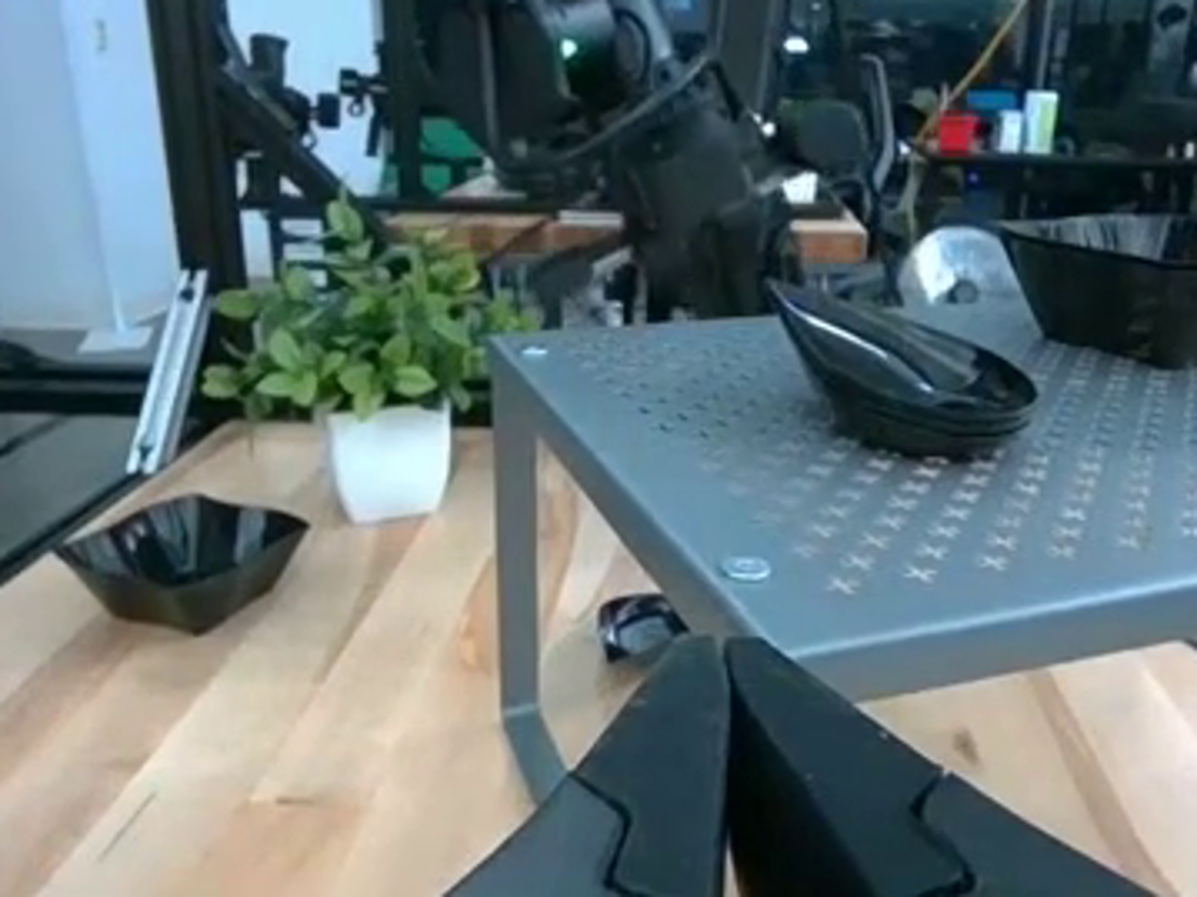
- Is the white pot at pixel (391, 451) small enough across to fit a 9 cm opening? Yes or no?
- Yes
- Depth estimate for the white pot at pixel (391, 451), please.
- Roughly 58.2 cm
